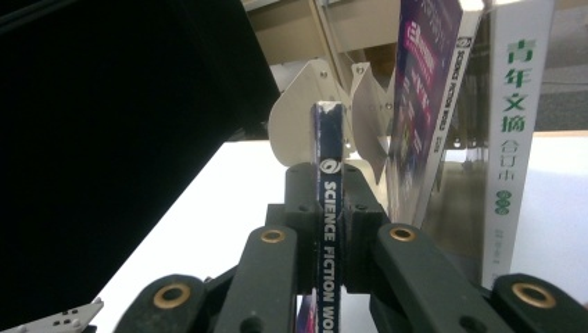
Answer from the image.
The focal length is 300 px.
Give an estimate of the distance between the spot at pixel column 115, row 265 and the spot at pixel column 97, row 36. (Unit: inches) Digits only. 36.2
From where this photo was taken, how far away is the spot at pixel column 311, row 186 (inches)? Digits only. 3.6
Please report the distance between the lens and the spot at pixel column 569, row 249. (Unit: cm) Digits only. 27.3
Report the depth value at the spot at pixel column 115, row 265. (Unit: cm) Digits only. 124.4
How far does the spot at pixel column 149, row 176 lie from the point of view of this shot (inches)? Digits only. 54.2
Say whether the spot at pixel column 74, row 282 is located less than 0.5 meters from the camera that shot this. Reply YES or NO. NO
